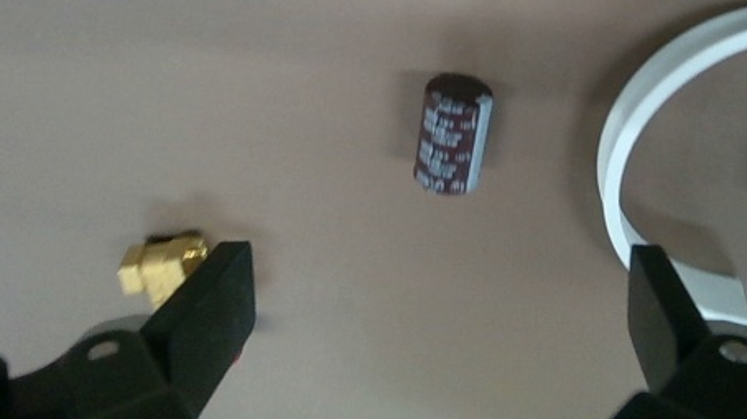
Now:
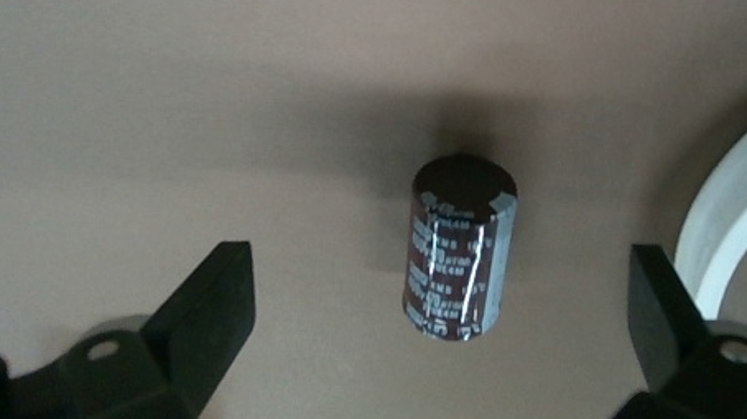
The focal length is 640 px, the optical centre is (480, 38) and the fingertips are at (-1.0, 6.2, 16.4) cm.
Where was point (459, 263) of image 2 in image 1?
[454, 138]
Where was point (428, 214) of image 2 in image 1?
[436, 105]
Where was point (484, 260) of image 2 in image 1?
[470, 137]
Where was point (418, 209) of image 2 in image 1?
[429, 101]
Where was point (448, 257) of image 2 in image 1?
[447, 133]
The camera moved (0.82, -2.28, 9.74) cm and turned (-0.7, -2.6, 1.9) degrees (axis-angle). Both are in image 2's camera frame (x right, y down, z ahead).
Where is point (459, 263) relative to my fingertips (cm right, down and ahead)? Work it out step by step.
In image 1: (454, 138)
Lens distortion: small
Without the rotation = (454, 138) rotated by (0.7, 2.6, -1.9) degrees = (486, 130)
Disparity in y = 130 - 263 = -133 px
Pixels from centre = 130 - 38 = 92 px
Depth = (focal length * move down - pixels from centre * move ahead) / disparity = (640 * (-2.28) - 92 * 9.74) / (-133) = (-1459.2 - 896.08) / (-133) = -2355.28 / (-133) = 17.7 cm
Right of the camera = (x - centre x) * depth / focal length = (459 - 480) * 17.7 / 640 = -0.6 cm
Down from the camera = (y - centre y) * depth / focal length = (263 - 38) * 17.7 / 640 = 6.2 cm
From the fingertips = (right, down, depth) - fingertips = (-0.6, 6.2, 17.7) - (-1.0, 6.2, 16.4) = (0.4, 0.0, 1.3) cm
Between the fingers? maybe
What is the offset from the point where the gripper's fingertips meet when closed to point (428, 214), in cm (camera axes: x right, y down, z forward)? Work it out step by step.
In image 1: (436, 105)
Lens distortion: small
Without the rotation = (436, 105) rotated by (0.7, 2.6, -1.9) degrees = (467, 98)
Disparity in y = 98 - 214 = -116 px
Pixels from centre = 98 - 38 = 60 px
Depth = (focal length * move down - pixels from centre * move ahead) / disparity = (640 * (-2.28) - 60 * 9.74) / (-116) = (-1459.2 - 584.4) / (-116) = -2043.6 / (-116) = 17.6 cm
Right of the camera = (x - centre x) * depth / focal length = (428 - 480) * 17.6 / 640 = -1.4 cm
Down from the camera = (y - centre y) * depth / focal length = (214 - 38) * 17.6 / 640 = 4.8 cm
From the fingertips = (right, down, depth) - fingertips = (-1.4, 4.8, 17.6) - (-1.0, 6.2, 16.4) = (-0.4, -1.4, 1.2) cm
Between the fingers? maybe
